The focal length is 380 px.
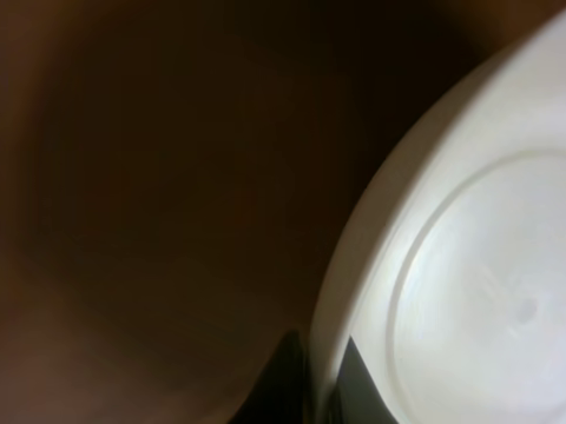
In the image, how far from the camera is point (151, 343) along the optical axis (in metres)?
0.147

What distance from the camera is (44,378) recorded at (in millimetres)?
140

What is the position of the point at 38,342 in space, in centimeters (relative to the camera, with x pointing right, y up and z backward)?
(-8.5, -4.5, -13.8)

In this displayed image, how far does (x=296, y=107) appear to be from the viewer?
148 millimetres

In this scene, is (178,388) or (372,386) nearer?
(372,386)

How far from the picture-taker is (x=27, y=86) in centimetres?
12.8

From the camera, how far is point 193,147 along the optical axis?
142 mm

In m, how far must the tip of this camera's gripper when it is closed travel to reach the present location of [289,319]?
0.064

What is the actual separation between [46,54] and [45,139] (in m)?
0.027

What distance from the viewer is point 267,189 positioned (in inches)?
5.88

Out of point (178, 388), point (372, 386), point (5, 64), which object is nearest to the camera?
point (372, 386)

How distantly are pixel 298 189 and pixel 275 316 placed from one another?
5.3cm

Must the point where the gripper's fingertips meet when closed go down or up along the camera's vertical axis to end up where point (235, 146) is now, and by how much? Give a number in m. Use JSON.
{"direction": "up", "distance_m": 0.059}

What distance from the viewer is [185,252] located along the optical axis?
5.73 inches

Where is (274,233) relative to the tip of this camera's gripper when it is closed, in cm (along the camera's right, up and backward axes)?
(-0.9, 2.6, -5.7)

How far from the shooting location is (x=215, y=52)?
0.139 m

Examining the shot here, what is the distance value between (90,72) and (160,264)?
0.070m

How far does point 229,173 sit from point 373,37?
0.080 meters

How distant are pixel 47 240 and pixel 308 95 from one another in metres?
0.106

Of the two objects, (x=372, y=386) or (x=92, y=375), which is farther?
(x=92, y=375)

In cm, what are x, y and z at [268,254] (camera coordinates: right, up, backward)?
(-0.5, -1.7, -15.2)

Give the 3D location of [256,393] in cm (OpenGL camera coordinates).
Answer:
(-0.4, -3.1, -6.5)

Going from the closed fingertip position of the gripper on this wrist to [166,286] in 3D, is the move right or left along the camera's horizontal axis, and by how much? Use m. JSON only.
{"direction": "left", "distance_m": 0.049}

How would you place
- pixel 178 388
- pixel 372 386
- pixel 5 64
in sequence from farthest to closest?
pixel 178 388
pixel 5 64
pixel 372 386

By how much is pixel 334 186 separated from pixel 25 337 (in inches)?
4.87

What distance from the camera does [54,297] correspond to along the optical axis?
138 millimetres
